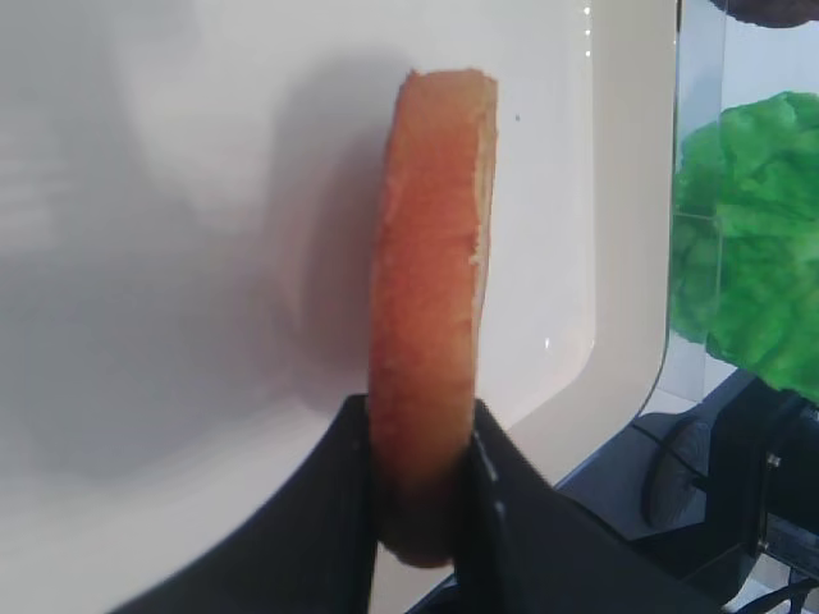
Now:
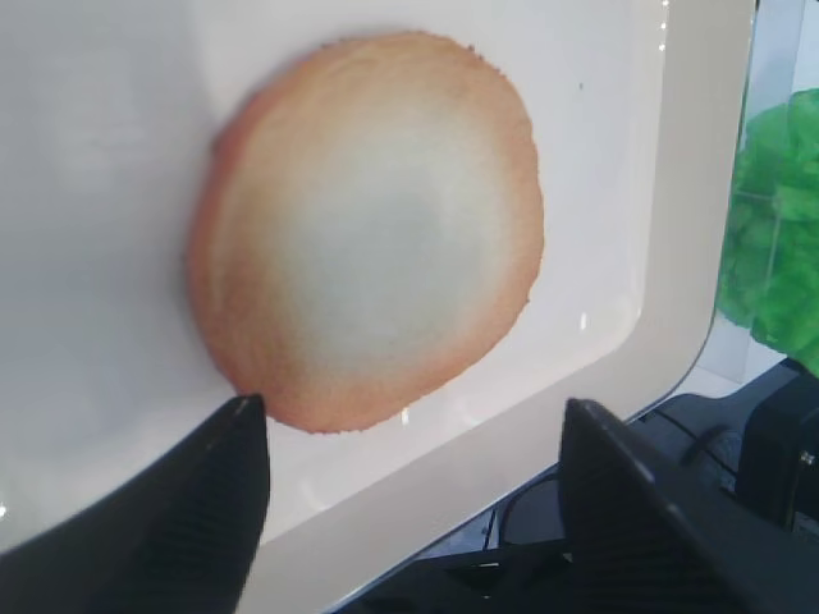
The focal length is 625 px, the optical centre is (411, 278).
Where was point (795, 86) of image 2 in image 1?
[724, 103]
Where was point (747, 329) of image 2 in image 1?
[702, 345]
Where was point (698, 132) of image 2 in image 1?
[632, 159]
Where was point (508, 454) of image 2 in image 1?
hidden
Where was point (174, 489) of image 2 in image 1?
on the gripper
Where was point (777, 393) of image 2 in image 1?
[738, 397]
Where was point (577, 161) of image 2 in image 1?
[514, 199]
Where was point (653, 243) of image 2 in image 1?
[600, 271]
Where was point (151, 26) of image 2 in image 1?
[19, 112]
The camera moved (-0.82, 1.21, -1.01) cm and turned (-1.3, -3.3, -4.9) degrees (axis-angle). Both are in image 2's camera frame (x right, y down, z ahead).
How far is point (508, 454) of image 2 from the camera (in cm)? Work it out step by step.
Same point in image 1: hidden, so can't triangulate
Depth: about 21.2 cm
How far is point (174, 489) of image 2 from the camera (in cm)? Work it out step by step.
Same point in image 1: it moves with the camera, so can't triangulate
Depth: about 8.3 cm
